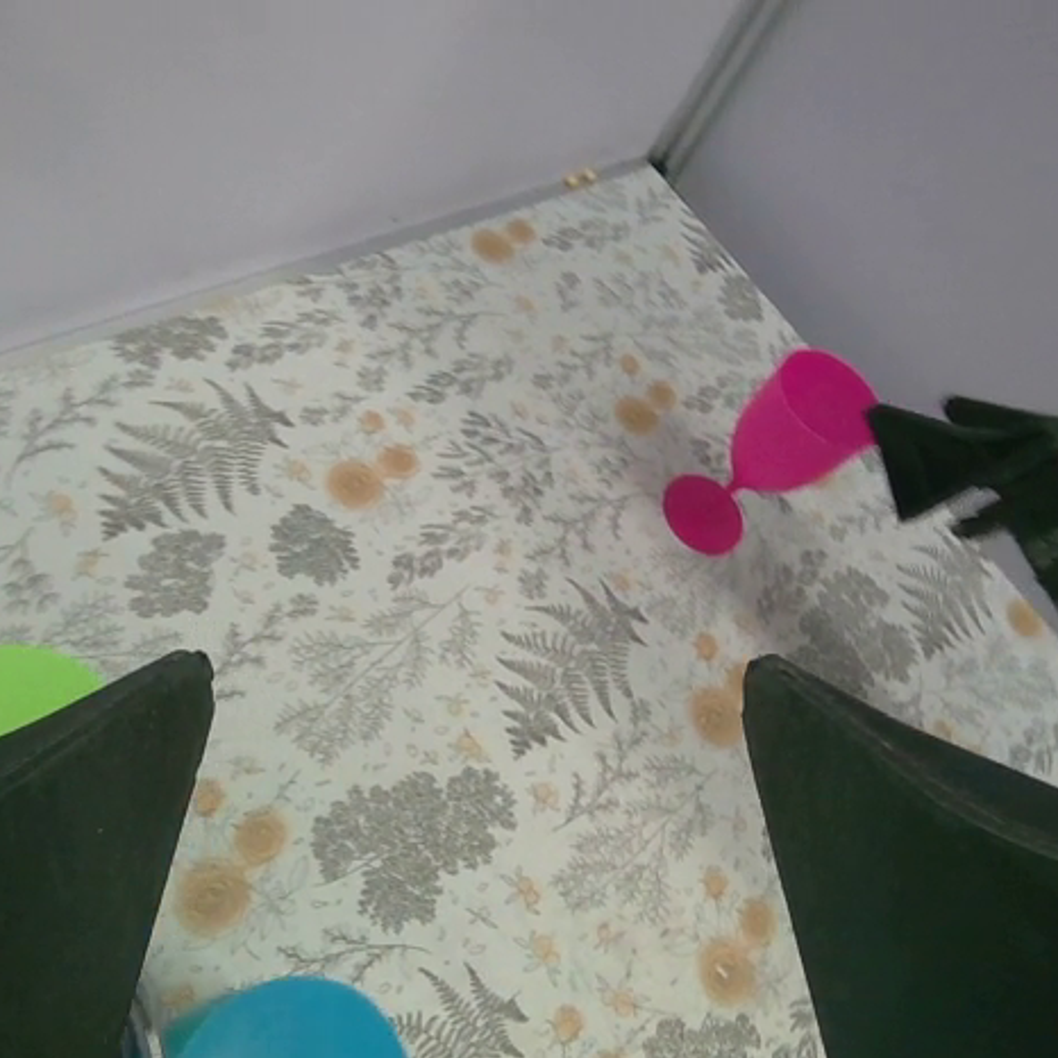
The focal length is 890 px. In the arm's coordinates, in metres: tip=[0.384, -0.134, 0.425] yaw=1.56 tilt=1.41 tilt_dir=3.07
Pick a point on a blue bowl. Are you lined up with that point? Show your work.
Blue bowl: pixel (298, 1031)
Where the gripper would land if lowered vertically: (230, 941)
Error right in the image ≈ 0.004 m
Error up in the image ≈ -0.050 m
Image right, in the arm's axes = (cos(yaw), sin(yaw)) = (cos(1.56), sin(1.56)) = (0.011, 1.000)
Image up, in the arm's axes = (-sin(yaw), cos(yaw)) = (-1.000, 0.011)
Move = error right × image right + error up × image up = 0.004 × (0.011, 1.000) + (-0.050) × (-1.000, 0.011) = (0.050, 0.003) m
Goal = tip + move = (0.384, -0.134) + (0.050, 0.003) = (0.434, -0.131) m
Distance to move = √(0.050² + 0.003²) = 0.050 m
Lined up (within 0.02 m)? 0.050 ≥ 0.02, so no
